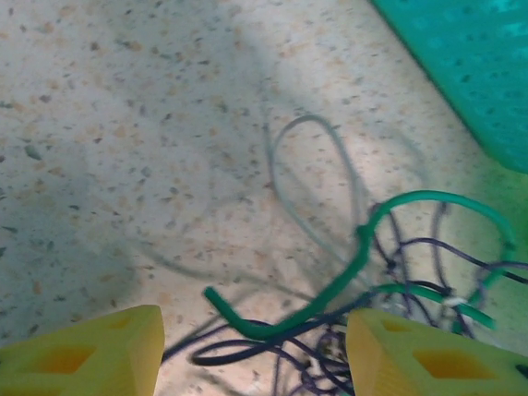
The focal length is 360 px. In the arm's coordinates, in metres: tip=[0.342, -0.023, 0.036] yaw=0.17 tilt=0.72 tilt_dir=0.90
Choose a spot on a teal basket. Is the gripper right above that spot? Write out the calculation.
Teal basket: pixel (472, 56)
Where the gripper would land: (211, 299)
Gap right in the image ≈ 0.092 m
Gap up in the image ≈ 0.085 m
Image right, in the arm's axes = (cos(yaw), sin(yaw)) = (cos(0.17), sin(0.17)) = (0.986, 0.169)
Image up, in the arm's axes = (-sin(yaw), cos(yaw)) = (-0.169, 0.986)
Move = gap right × image right + gap up × image up = 0.092 × (0.986, 0.169) + 0.085 × (-0.169, 0.986) = (0.076, 0.099) m
New position = tip + move = (0.342, -0.023) + (0.076, 0.099) = (0.418, 0.076) m
Length of the move = √(0.076² + 0.099²) = 0.125 m
Lined up (within 0.02 m)? 0.125 ≥ 0.02, so no
